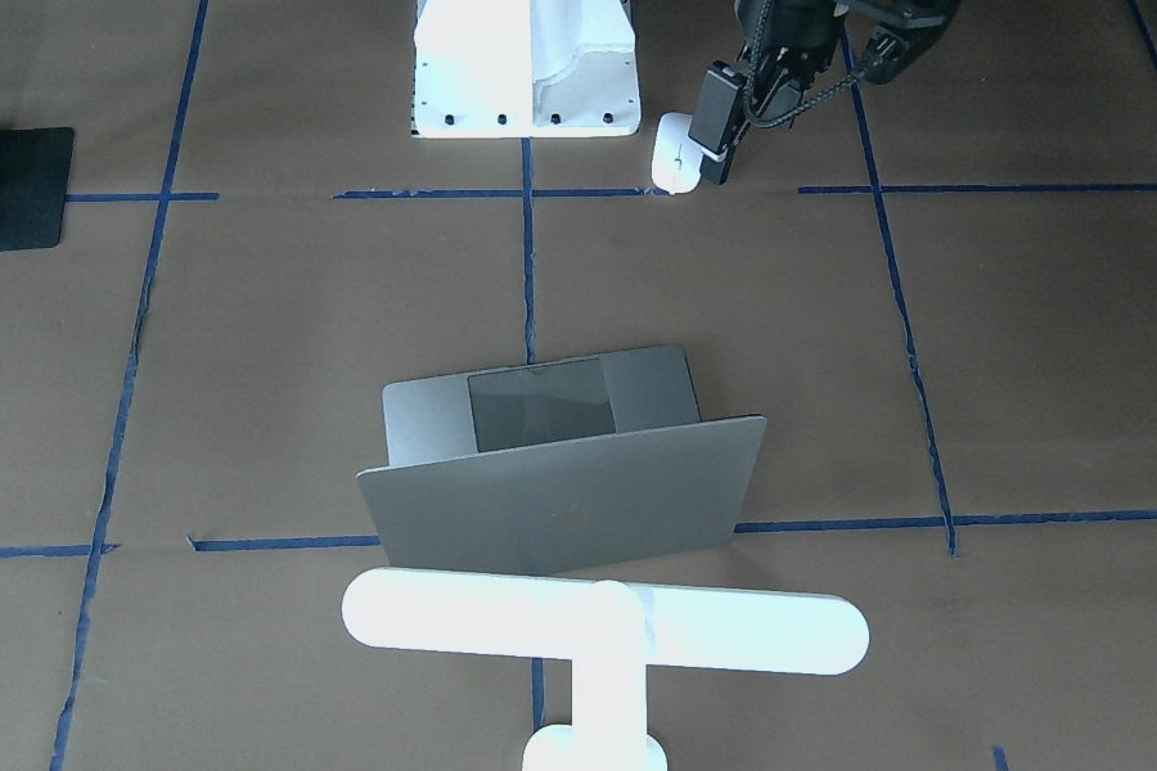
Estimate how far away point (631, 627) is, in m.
0.458
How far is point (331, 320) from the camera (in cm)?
92.2
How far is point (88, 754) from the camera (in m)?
0.743
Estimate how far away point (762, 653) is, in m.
0.461
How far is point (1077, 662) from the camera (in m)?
0.810
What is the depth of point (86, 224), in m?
0.961
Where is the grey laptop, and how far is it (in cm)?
(591, 463), 66.5 cm
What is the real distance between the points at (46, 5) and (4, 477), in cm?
61.9
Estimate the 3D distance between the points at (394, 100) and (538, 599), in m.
0.773
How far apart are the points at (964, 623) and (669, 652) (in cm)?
47.0
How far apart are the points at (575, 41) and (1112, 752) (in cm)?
91.7
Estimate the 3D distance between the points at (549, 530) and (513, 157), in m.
0.489
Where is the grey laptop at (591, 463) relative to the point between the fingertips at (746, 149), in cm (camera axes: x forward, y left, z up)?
-3.3, 12.1, -24.5
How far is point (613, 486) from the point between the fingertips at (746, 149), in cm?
28.4
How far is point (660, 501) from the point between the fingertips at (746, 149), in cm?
29.0
